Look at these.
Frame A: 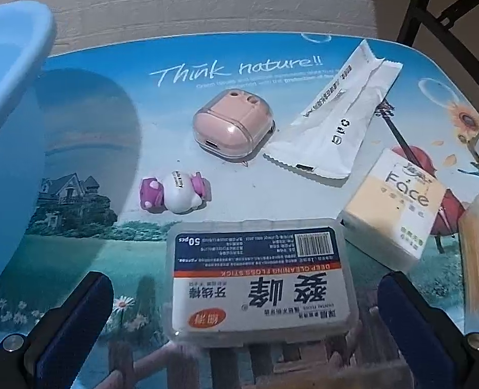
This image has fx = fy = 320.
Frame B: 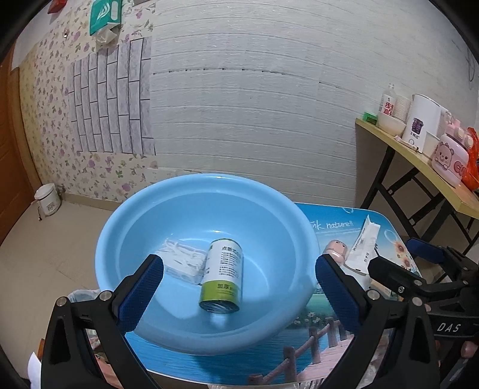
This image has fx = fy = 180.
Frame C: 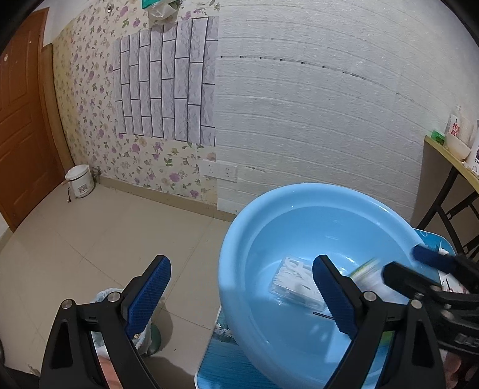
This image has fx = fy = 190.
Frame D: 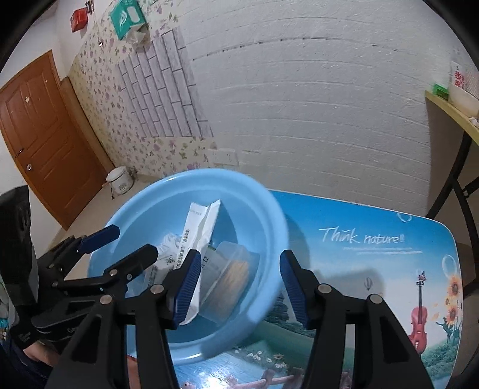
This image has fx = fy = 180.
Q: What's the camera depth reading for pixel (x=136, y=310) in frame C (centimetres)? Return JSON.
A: {"estimate_cm": 6.2}
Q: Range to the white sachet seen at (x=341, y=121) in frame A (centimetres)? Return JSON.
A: {"estimate_cm": 19.4}
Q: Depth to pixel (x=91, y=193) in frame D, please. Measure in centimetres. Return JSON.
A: {"estimate_cm": 169.4}
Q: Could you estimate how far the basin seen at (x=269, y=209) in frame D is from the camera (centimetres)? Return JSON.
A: {"estimate_cm": 18.7}
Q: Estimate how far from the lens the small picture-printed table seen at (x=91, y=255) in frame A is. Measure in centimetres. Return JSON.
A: {"estimate_cm": 15.3}
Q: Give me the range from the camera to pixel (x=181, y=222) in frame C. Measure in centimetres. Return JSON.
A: {"estimate_cm": 110.2}
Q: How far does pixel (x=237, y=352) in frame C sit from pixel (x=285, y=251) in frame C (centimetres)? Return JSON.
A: {"estimate_cm": 14.3}
